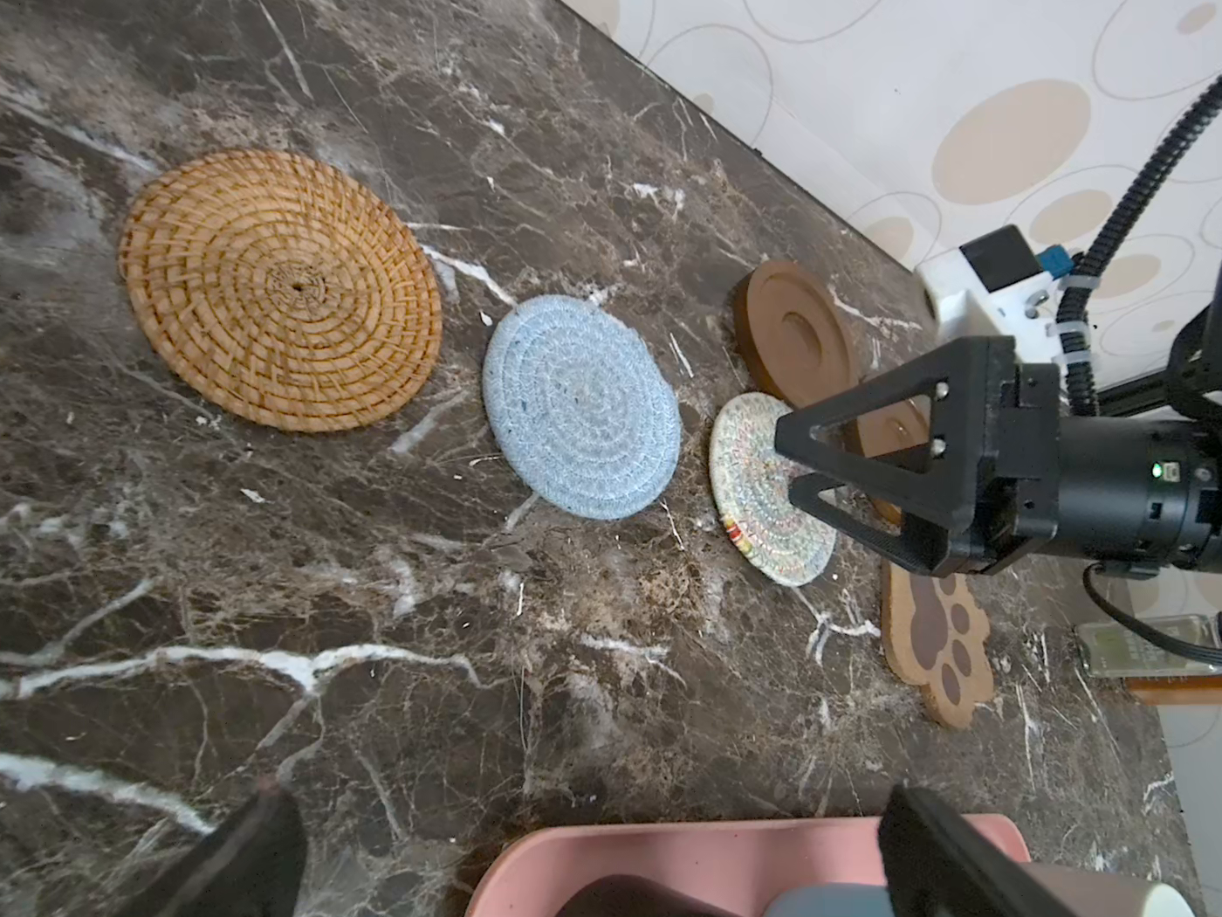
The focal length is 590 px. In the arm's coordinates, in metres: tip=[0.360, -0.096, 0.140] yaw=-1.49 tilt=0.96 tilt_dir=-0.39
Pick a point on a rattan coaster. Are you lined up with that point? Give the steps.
Rattan coaster: pixel (278, 276)
Going straight down, the gripper lands at: (374, 776)
Error right in the picture ≈ -0.055 m
Error up in the picture ≈ 0.159 m
Picture right, in the arm's axes = (cos(yaw), sin(yaw)) = (cos(-1.49), sin(-1.49)) = (0.081, -0.997)
Picture up, in the arm's axes = (-sin(yaw), cos(yaw)) = (0.997, 0.081)
Move = error right * picture right + error up * picture up = -0.055 * (0.081, -0.997) + 0.159 * (0.997, 0.081) = (0.154, 0.068) m
New position = tip + move = (0.360, -0.096) + (0.154, 0.068) = (0.514, -0.028) m
Length of the move = sqrt(0.154^2 + 0.068^2) = 0.168 m
Lined up (within 0.02 m)? 0.168 >= 0.02, so no
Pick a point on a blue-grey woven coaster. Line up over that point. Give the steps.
Blue-grey woven coaster: pixel (580, 403)
Going straight down, the gripper lands at: (374, 776)
Error right in the picture ≈ 0.073 m
Error up in the picture ≈ 0.146 m
Picture right, in the arm's axes = (cos(yaw), sin(yaw)) = (cos(-1.49), sin(-1.49)) = (0.081, -0.997)
Picture up, in the arm's axes = (-sin(yaw), cos(yaw)) = (0.997, 0.081)
Move = error right * picture right + error up * picture up = 0.073 * (0.081, -0.997) + 0.146 * (0.997, 0.081) = (0.151, -0.061) m
New position = tip + move = (0.360, -0.096) + (0.151, -0.061) = (0.511, -0.157) m
Length of the move = sqrt(0.151^2 + (-0.061)^2) = 0.163 m
Lined up to begin with (within 0.02 m)? 0.163 >= 0.02, so no
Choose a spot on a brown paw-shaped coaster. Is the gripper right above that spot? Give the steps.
Brown paw-shaped coaster: pixel (936, 629)
Going straight down, the gripper lands at: (374, 776)
Error right in the picture ≈ 0.356 m
Error up in the picture ≈ 0.068 m
Picture right, in the arm's axes = (cos(yaw), sin(yaw)) = (cos(-1.49), sin(-1.49)) = (0.081, -0.997)
Picture up, in the arm's axes = (-sin(yaw), cos(yaw)) = (0.997, 0.081)
Move = error right * picture right + error up * picture up = 0.356 * (0.081, -0.997) + 0.068 * (0.997, 0.081) = (0.097, -0.349) m
New position = tip + move = (0.360, -0.096) + (0.097, -0.349) = (0.457, -0.445) m
Length of the move = sqrt(0.097^2 + (-0.349)^2) = 0.362 m
Lined up (within 0.02 m)? 0.362 >= 0.02, so no
